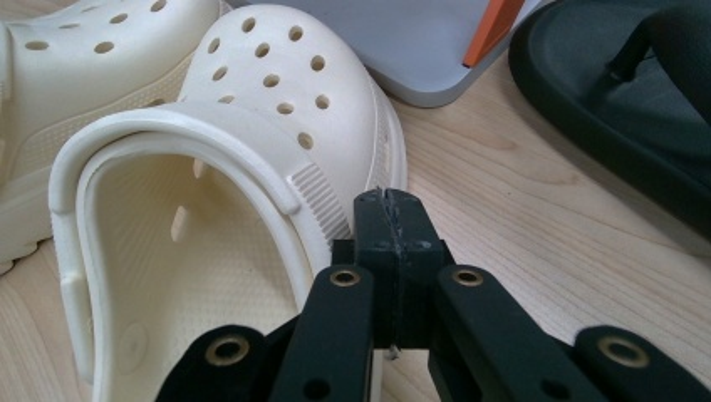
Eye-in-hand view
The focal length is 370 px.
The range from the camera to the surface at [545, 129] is 19 centimeters.
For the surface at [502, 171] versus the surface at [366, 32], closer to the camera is the surface at [502, 171].
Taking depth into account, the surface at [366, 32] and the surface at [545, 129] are 13 centimeters apart.
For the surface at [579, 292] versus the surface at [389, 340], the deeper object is the surface at [579, 292].
